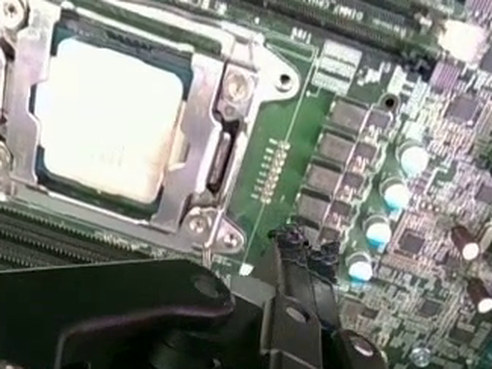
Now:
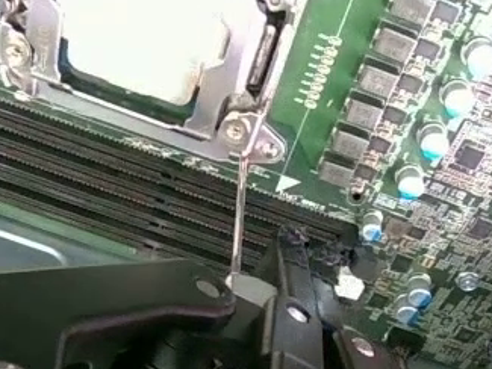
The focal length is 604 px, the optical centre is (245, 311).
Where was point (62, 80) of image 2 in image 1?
[39, 182]
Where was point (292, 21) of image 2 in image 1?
[246, 129]
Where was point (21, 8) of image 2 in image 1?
[3, 120]
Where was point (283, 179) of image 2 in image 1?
[244, 266]
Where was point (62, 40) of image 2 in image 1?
[39, 147]
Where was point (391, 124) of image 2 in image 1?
[339, 216]
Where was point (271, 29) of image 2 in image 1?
[227, 136]
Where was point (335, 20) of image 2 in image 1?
[283, 128]
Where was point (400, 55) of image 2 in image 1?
[342, 156]
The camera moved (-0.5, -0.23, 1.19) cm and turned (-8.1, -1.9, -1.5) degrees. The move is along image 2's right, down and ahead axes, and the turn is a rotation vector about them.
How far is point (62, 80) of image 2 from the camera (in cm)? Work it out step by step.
Match in image 1: (39, 182)
Lens distortion: small
Without the rotation = (39, 182) rotated by (8.1, 1.9, 1.5) degrees = (58, 86)
Shift in y = 86 - 80 = 6 px, too small to triangulate
Depth by eye ≈ 18.2 cm
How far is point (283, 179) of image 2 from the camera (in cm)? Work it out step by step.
Match in image 1: (244, 266)
Lens distortion: small
Without the rotation = (244, 266) rotated by (8.1, 1.9, 1.5) degrees = (267, 179)
Shift in x = 267 - 283 = -16 px
Pixels from centre = 267 - 245 = 22 px
Depth = (focal length · move right - pixels from centre · move ahead) / shift = (604 · (-0.5) - 22 · 1.19) / (-16) = (-302 - 26.18) / (-16) = -328.18 / (-16) = 20.5 cm
